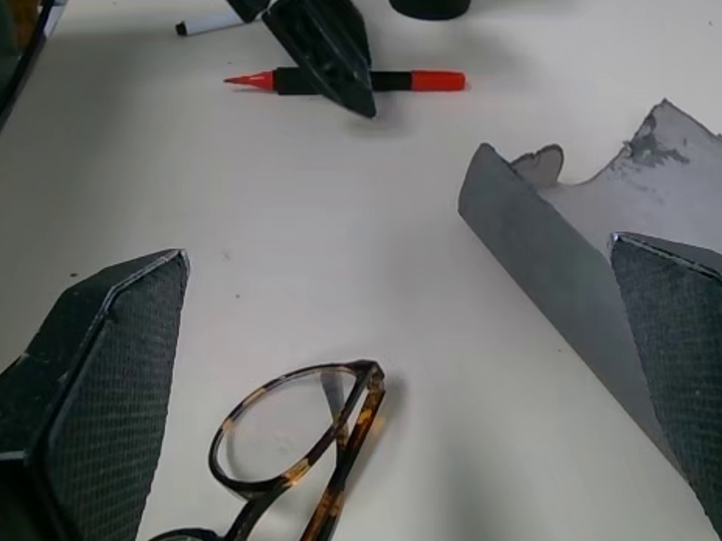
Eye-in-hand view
How far does the camera sit from the shorter marker seen at column 203, row 24 in centimeters? Answer in a sentence.
The shorter marker seen at column 203, row 24 is at a depth of 38.3cm.

distance from camera to pixel column 332, row 50 in centimeters? Answer in a sentence.
Pixel column 332, row 50 has a depth from the camera of 29.1cm.

Is pixel column 710, row 451 or pixel column 616, row 376 the nearer one? Answer in a sentence.
Of pixel column 710, row 451 and pixel column 616, row 376, nearest the camera position is pixel column 710, row 451.

For the log: distance between the shorter marker seen at column 203, row 24 and pixel column 710, row 451 in centimeters? Answer in a sentence.
As the crow flies, the shorter marker seen at column 203, row 24 to pixel column 710, row 451 is 38.3cm.

Tell me how far it is between pixel column 315, row 25 and pixel column 503, row 418. Give it in centimeters. Answer in a sentence.
The distance from pixel column 315, row 25 to pixel column 503, row 418 is 19.8cm.

Give me the depth of pixel column 84, row 401. Give it in centimeters. Answer in a sentence.
The z-distance from the camera to pixel column 84, row 401 is 6.4cm.

Estimate, in the real 3D scene, the distance from pixel column 332, row 50 to pixel column 84, row 401. Give it in centimeters. Tell me briefly.
Pixel column 332, row 50 and pixel column 84, row 401 are 25.8cm apart.

